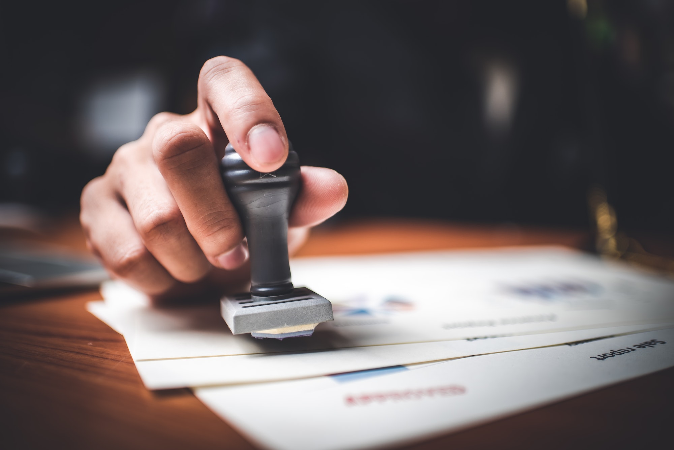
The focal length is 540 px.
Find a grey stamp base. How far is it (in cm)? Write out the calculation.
Pixel: (274, 312)
Endpoints: (223, 315), (331, 308)
Size in pixels = sqrt((331 - 223)^2 + (315 - 308)^2) = 108 px
Real size ≈ 4.2 cm
Distance from the camera = focal length * real size / size in pixels = 540 * 4.2 / 108 = 21.0 cm
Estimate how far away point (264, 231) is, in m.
0.225
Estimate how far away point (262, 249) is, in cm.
22.5
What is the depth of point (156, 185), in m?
0.260
